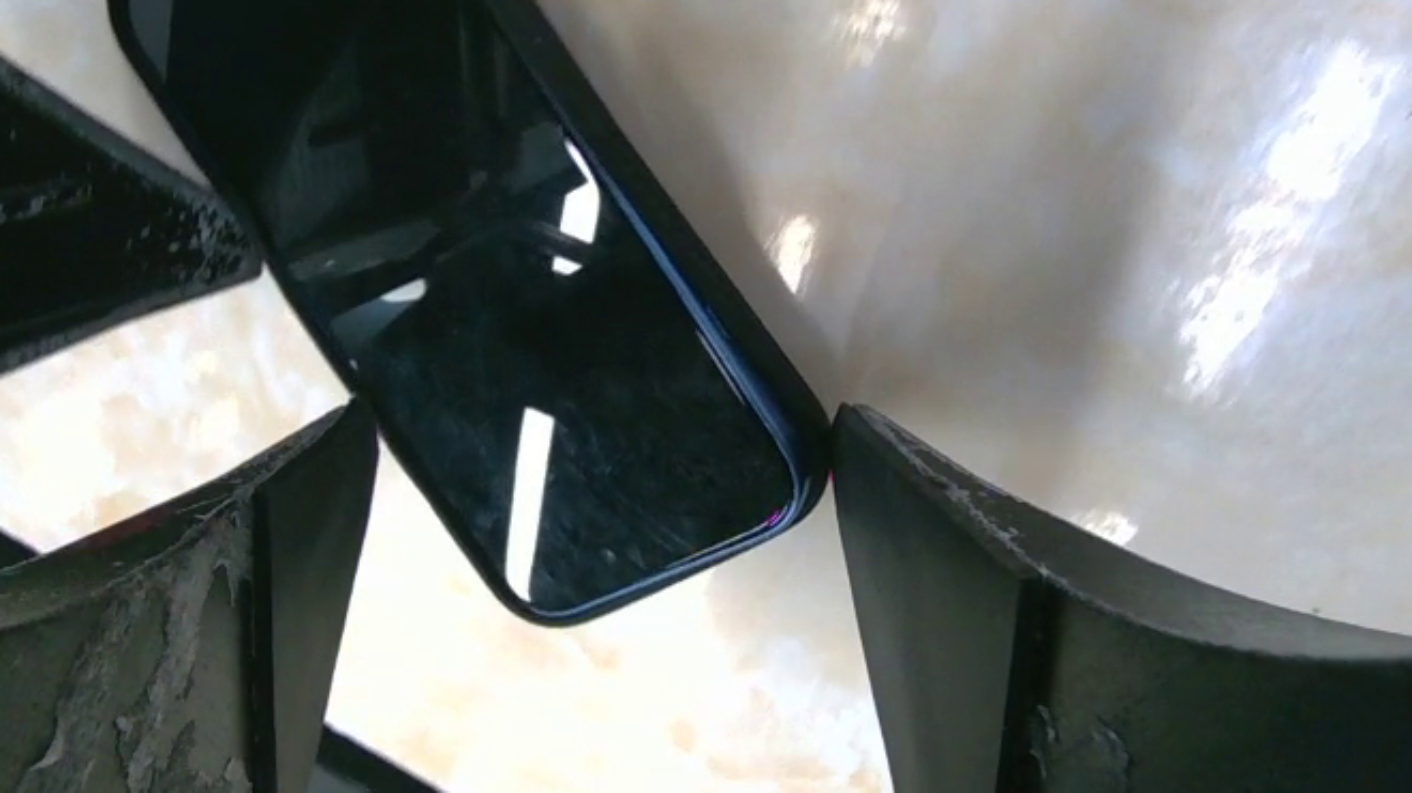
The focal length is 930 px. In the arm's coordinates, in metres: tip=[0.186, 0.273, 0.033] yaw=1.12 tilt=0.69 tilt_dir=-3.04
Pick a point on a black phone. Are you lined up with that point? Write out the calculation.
Black phone: at (520, 308)
Going straight down, the gripper lands at: (626, 402)
Error right in the image: about -0.019 m
Error up in the image: about 0.015 m
Image right, in the arm's axes = (cos(yaw), sin(yaw)) = (cos(1.12), sin(1.12)) = (0.436, 0.900)
Image up, in the arm's axes = (-sin(yaw), cos(yaw)) = (-0.900, 0.436)
Move = error right * image right + error up * image up = -0.019 * (0.436, 0.900) + 0.015 * (-0.900, 0.436) = (-0.022, -0.011) m
New position = tip + move = (0.186, 0.273) + (-0.022, -0.011) = (0.164, 0.262) m
Length of the move = sqrt((-0.022)^2 + (-0.011)^2) = 0.025 m
Lined up (within 0.02 m)? 0.025 >= 0.02, so no
